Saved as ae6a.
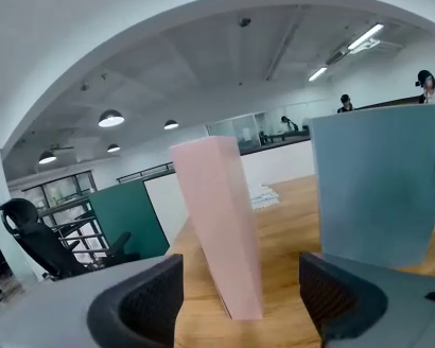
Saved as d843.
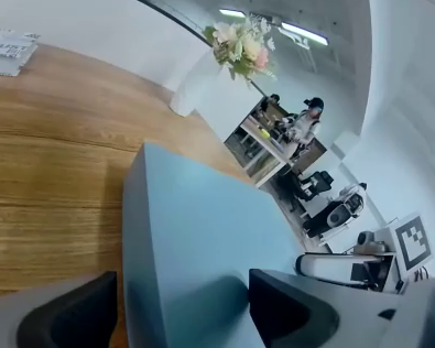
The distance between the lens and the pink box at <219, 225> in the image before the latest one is 20.4 centimetres.
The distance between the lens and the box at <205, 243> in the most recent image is 10.2 centimetres.
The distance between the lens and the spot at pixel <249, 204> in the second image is 19.3 centimetres.
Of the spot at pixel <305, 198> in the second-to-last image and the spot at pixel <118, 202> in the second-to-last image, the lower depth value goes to the spot at pixel <305, 198> in the second-to-last image.
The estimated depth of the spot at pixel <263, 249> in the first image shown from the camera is 42.3 centimetres.
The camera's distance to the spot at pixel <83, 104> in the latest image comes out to 20.6 centimetres.
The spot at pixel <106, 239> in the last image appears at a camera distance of 11.0 centimetres.
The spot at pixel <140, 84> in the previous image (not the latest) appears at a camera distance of 419.0 centimetres.
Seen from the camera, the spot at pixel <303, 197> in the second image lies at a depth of 325.6 centimetres.
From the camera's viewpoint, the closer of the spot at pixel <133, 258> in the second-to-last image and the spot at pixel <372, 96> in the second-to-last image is the spot at pixel <133, 258> in the second-to-last image.
